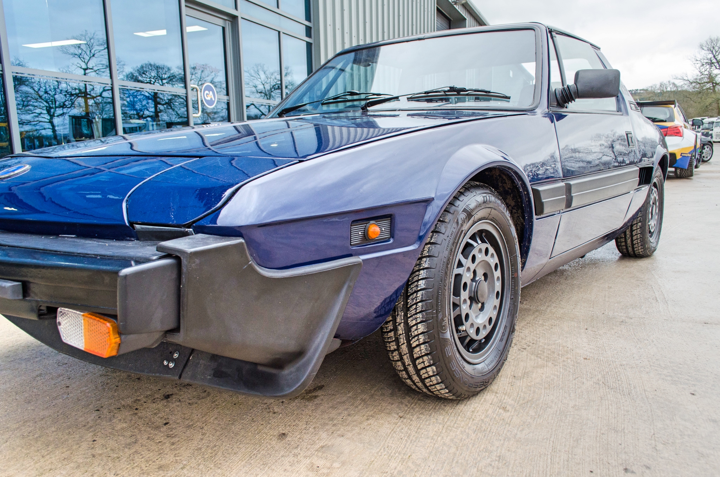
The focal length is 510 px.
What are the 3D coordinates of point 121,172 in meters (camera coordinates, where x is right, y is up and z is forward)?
(-0.66, 0.18, 1.42)

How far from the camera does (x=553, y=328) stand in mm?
2465

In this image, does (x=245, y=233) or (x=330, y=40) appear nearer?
(x=245, y=233)

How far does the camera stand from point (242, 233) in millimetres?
1151

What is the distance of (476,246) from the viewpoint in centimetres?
178

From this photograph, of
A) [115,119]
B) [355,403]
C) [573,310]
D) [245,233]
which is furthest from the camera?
[115,119]

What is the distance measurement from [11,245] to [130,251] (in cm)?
43

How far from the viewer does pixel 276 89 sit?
7.66m

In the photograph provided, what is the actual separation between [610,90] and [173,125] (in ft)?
15.5

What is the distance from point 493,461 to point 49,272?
49.0 inches

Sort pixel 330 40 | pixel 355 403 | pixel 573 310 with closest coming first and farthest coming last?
pixel 355 403 < pixel 573 310 < pixel 330 40

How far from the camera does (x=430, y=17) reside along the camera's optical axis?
1297cm

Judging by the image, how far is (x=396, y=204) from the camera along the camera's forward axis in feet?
4.64

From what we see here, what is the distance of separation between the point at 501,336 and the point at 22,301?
5.07 ft

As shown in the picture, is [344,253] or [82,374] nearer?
[344,253]

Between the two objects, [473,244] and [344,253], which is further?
[473,244]

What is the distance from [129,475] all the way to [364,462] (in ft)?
2.10

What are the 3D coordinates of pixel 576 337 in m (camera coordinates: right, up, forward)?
(0.99, -0.45, 2.33)

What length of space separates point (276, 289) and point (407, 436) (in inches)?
27.0

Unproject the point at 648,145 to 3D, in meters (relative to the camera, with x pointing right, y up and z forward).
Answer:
(1.96, 0.63, 3.46)

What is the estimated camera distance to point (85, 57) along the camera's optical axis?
4715 mm

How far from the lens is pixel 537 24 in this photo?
2529mm

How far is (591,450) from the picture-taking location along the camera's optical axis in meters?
1.47
